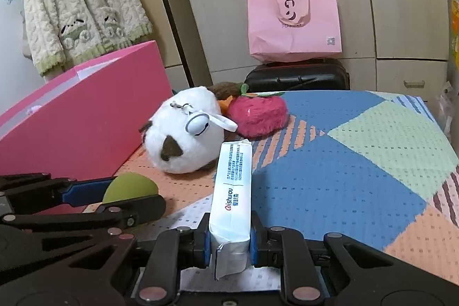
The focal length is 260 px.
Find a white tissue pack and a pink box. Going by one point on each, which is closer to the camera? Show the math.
White tissue pack: pixel (230, 213), depth: about 12.4 cm
Pink box: pixel (82, 133), depth: about 22.8 cm
Depths: 12.4 < 22.8
Closer: white tissue pack
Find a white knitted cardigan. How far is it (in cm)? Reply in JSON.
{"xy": [84, 11], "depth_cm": 78.9}
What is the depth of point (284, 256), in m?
0.079
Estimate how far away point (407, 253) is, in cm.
12.3
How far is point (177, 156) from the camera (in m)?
0.210
